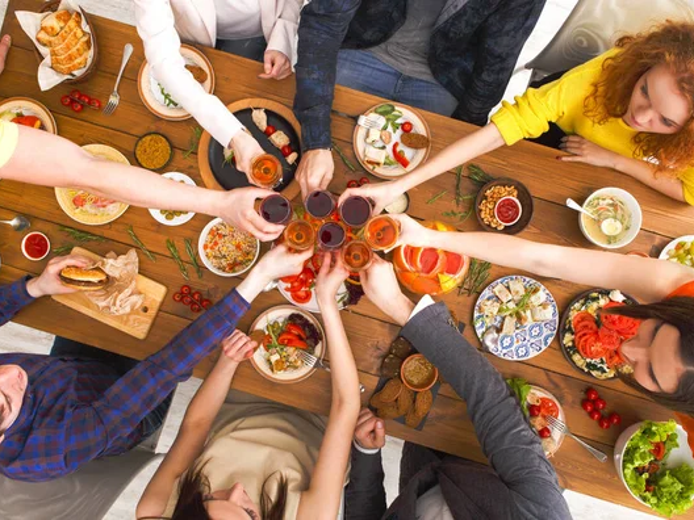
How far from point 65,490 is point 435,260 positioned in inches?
56.5

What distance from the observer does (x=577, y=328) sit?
1557 millimetres

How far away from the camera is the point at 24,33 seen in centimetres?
164

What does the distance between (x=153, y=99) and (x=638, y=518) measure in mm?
3186

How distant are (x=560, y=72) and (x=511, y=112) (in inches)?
25.0

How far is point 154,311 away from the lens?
1.59 meters

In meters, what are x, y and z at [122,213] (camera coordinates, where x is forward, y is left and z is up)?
(1.59, 0.76, 0.16)

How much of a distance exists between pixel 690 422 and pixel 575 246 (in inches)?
25.3

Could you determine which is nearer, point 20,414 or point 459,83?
point 20,414

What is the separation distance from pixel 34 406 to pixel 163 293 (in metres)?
0.52

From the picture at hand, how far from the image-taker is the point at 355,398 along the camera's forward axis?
1514 millimetres

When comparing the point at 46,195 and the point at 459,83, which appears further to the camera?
the point at 459,83

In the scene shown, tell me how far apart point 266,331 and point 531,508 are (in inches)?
37.3

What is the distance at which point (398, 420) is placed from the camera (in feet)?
5.18

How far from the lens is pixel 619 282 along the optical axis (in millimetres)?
1500

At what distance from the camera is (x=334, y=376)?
151 centimetres

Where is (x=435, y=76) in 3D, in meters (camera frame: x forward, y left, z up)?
(2.05, -0.39, 0.80)

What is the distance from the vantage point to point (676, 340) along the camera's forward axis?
1.27 metres

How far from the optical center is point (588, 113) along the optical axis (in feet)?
5.29

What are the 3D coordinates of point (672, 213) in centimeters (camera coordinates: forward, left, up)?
(163, -112, 16)

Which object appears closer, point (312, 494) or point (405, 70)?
point (312, 494)
